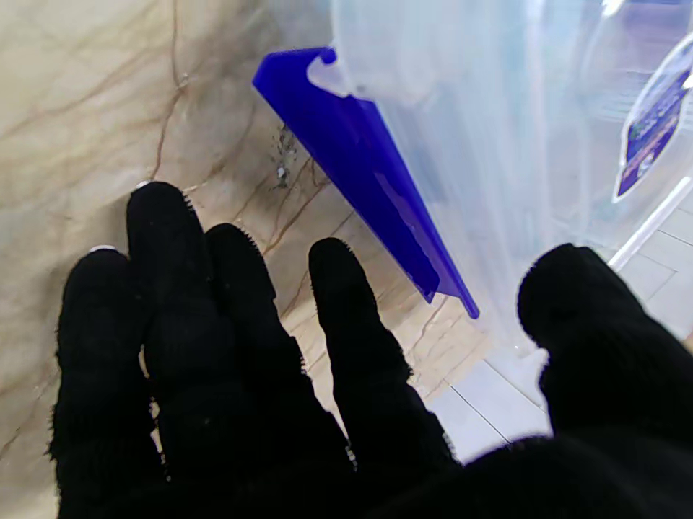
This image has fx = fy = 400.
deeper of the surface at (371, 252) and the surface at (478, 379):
surface at (478, 379)
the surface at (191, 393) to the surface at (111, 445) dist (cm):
1.9
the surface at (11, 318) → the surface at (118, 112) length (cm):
7.2
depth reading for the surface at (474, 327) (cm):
37.3
